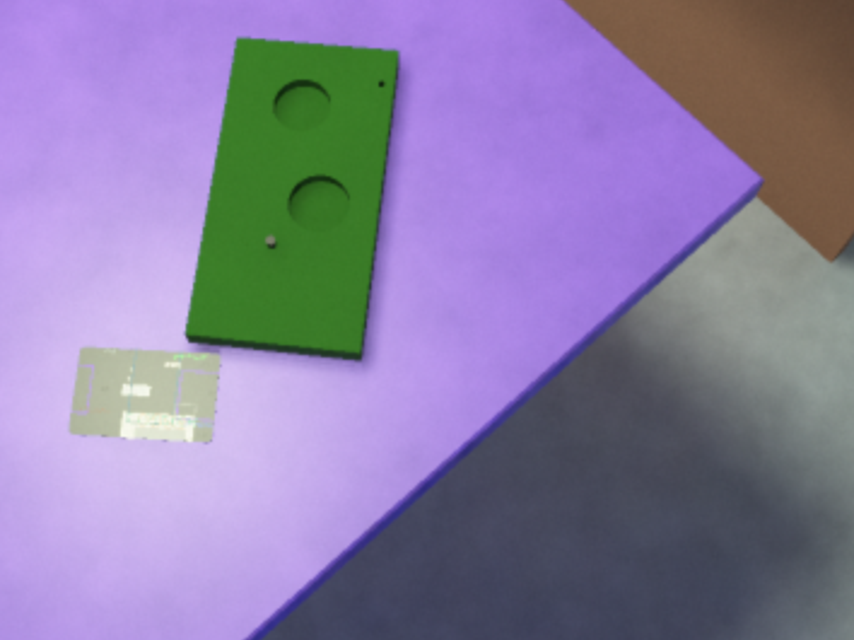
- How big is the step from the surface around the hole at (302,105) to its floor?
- 1 cm
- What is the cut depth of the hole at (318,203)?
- 1 cm
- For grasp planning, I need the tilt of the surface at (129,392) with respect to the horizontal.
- 0 degrees
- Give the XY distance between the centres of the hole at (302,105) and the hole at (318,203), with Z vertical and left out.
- 7 cm
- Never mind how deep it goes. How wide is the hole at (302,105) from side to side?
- 4 cm
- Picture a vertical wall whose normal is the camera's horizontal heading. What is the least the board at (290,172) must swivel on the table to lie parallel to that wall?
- 84 degrees
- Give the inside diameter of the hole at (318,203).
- 4 cm
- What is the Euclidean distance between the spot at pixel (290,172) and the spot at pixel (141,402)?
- 17 cm
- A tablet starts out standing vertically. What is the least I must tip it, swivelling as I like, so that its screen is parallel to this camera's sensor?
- 72 degrees
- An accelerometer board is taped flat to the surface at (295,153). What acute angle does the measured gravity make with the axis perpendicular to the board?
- 0 degrees
